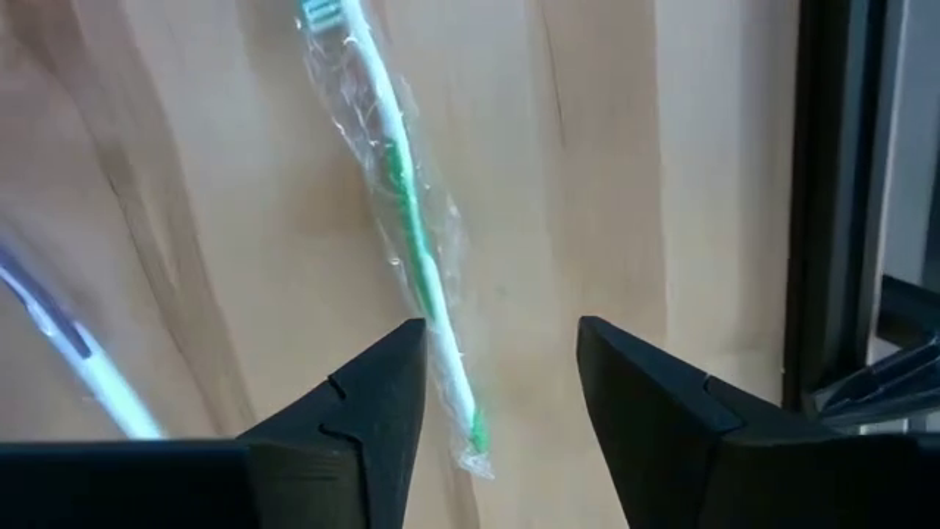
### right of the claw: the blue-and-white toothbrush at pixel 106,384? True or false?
false

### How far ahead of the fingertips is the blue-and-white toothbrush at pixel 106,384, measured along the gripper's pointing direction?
Approx. 3.6 centimeters.

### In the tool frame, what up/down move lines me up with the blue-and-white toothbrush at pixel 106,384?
Down: 3.8 centimeters.

